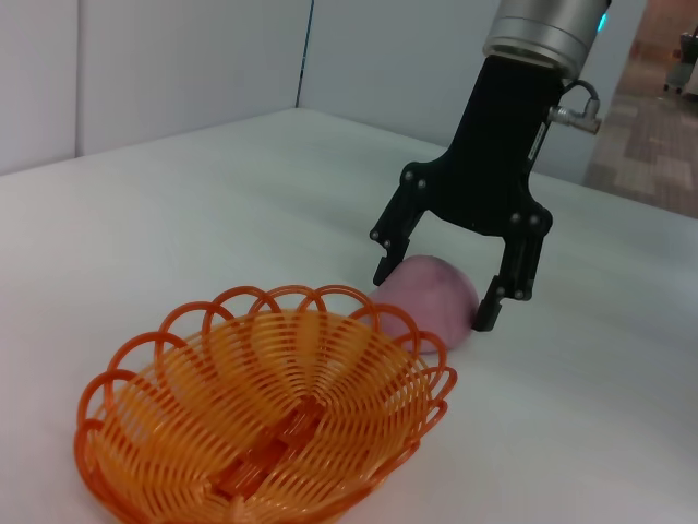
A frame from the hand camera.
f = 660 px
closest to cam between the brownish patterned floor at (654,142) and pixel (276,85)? Pixel (276,85), it seems.
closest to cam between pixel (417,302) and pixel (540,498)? Pixel (540,498), it seems.
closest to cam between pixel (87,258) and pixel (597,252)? Pixel (87,258), it seems.
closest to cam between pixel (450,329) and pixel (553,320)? Pixel (450,329), it seems.
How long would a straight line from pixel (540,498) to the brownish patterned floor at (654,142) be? roughly 149.0 inches
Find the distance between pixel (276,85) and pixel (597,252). I'd say 16.5 inches.
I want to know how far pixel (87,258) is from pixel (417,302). Roughly 7.9 inches.
